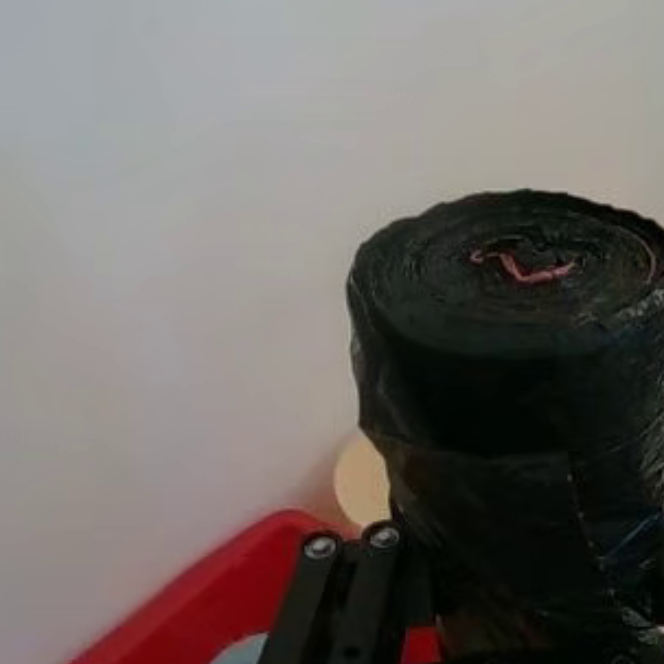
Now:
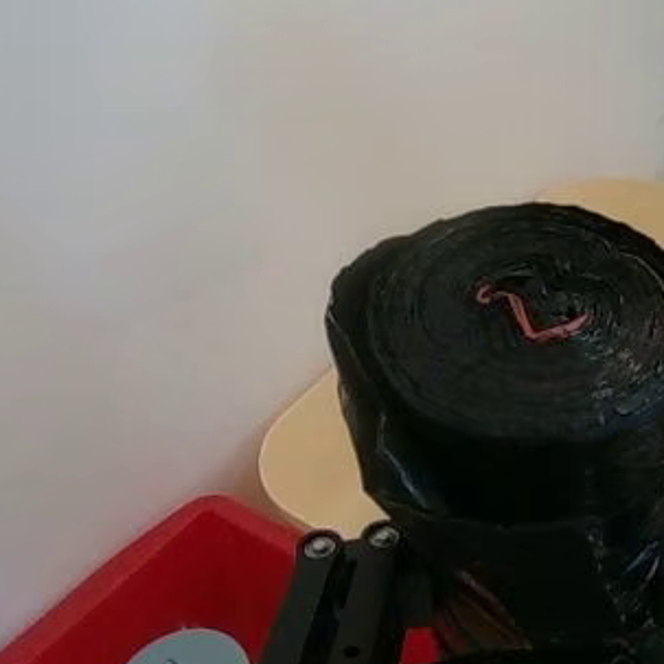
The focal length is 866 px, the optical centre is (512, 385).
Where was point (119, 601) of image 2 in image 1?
[201, 605]
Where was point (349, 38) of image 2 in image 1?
[434, 86]
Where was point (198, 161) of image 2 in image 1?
[294, 196]
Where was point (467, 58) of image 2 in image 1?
[540, 106]
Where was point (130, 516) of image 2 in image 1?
[214, 525]
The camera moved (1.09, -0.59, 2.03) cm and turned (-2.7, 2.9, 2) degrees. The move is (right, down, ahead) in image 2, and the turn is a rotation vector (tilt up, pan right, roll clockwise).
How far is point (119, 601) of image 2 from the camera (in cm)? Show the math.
Match in image 1: (201, 605)
Lens distortion: small
With the camera's turn undone = (201, 605) rotated by (2.7, -2.9, -2) degrees = (162, 577)
Disparity in x = 162 - 119 = 43 px
Pixels from centre = 162 - 512 = -350 px
Depth = (focal length * move right - pixels from centre * move ahead) / disparity = (866 * 1.09 - (-350) * 2.03) / 43 = (943.94 - (-710.5)) / 43 = 1654.44 / 43 = 38.5 cm
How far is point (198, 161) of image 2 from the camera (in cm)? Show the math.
Match in image 1: (294, 196)
Lens distortion: small
With the camera's turn undone = (294, 196) rotated by (2.7, -2.9, -2) degrees = (237, 158)
Disparity in x = 237 - 198 = 39 px
Pixels from centre = 237 - 512 = -275 px
Depth = (focal length * move right - pixels from centre * move ahead) / disparity = (866 * 1.09 - (-275) * 2.03) / 39 = (943.94 - (-558.25)) / 39 = 1502.19 / 39 = 38.5 cm
